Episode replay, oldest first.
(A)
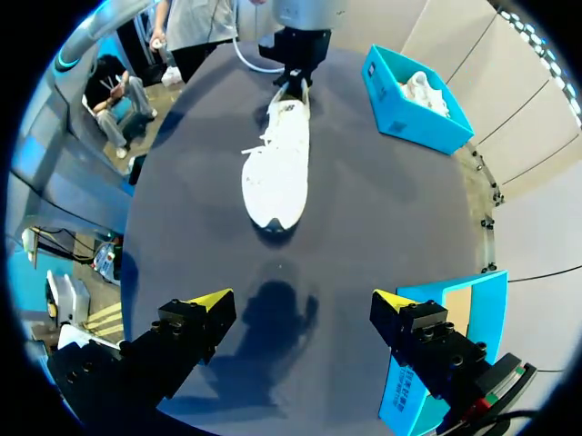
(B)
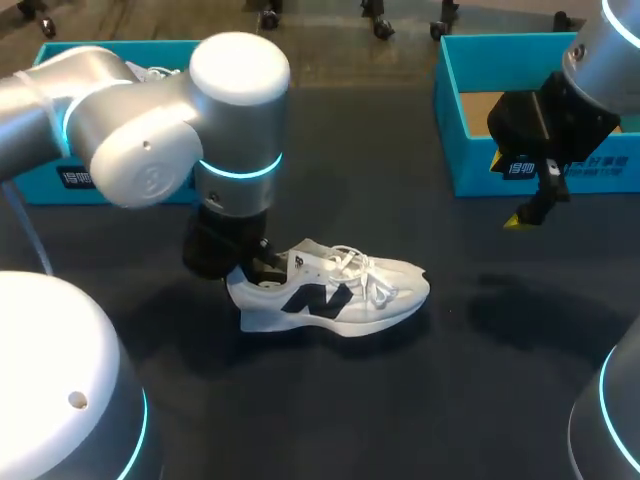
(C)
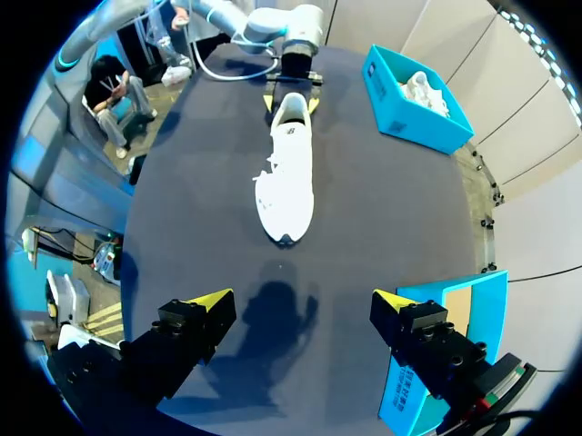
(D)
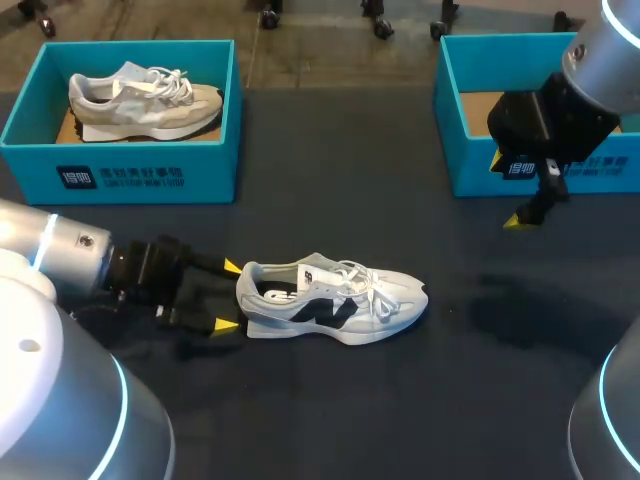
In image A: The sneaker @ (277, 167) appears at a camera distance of 0.286 m.
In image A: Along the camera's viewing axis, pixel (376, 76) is 0.441 m out.
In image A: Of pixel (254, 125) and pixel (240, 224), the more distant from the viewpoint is pixel (254, 125).
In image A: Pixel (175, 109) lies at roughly 0.418 m from the camera.
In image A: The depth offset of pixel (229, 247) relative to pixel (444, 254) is -0.052 m.
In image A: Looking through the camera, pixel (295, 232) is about 0.368 m away.
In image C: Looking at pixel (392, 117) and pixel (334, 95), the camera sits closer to pixel (392, 117).
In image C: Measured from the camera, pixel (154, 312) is 0.285 m away.
